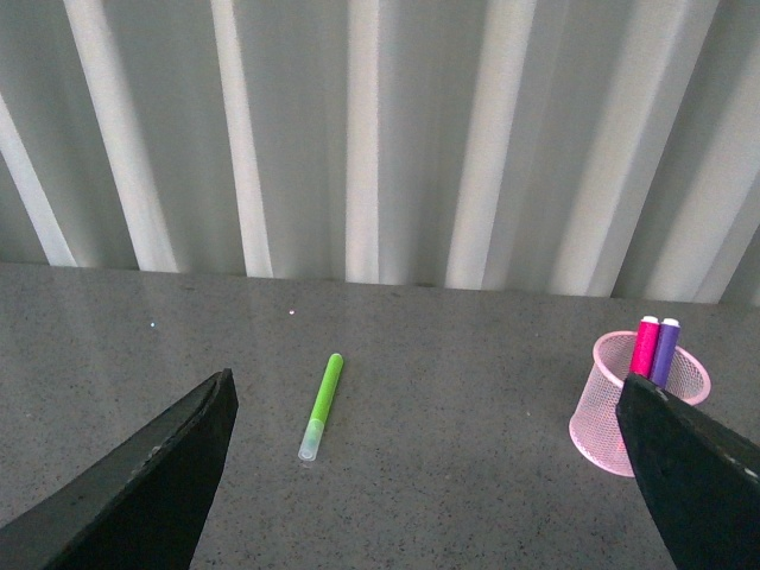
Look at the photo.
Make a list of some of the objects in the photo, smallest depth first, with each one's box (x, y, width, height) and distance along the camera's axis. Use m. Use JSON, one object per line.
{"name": "purple marker", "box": [650, 318, 30, 70], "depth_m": 0.383}
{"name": "pink marker", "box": [629, 316, 30, 63], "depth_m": 0.385}
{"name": "pink mesh cup", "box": [569, 331, 142, 146], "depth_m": 0.419}
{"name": "green marker", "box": [298, 353, 45, 109], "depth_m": 0.427}

